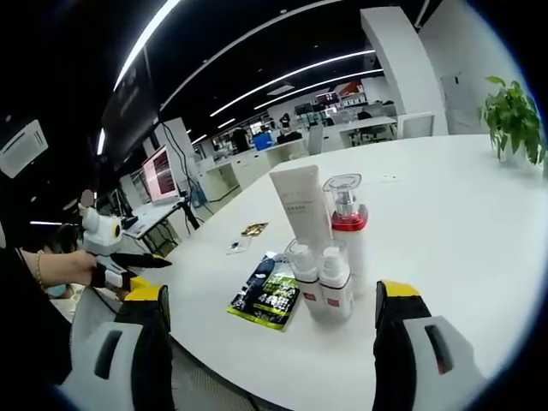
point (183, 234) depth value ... 85 in
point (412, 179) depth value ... 17 in
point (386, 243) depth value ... 11 in
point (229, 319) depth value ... 10 in
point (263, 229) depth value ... 20 in
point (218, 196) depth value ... 155 in
